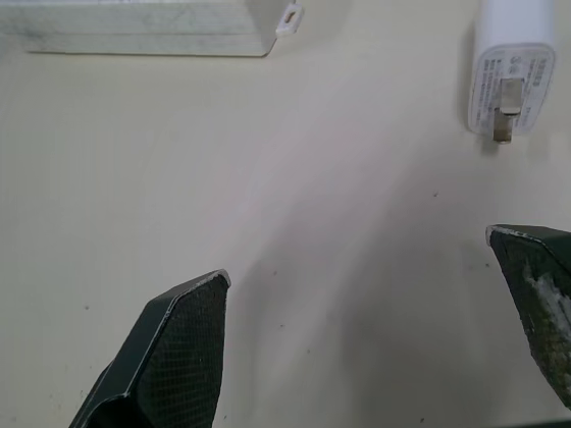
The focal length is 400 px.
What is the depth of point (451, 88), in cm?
15.0
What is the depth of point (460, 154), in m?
0.137
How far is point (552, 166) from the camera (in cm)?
12.7
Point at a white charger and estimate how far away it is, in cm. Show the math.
Location: (515, 50)
Endpoints: (474, 66), (551, 73)
Span in the image = √((551 − 474)² + (73 − 66)²) = 77 px
Physical span ≈ 2.2 cm
Distance = focal length × physical span / span in the image = 400 × 2.2 / 77 = 11.4 cm
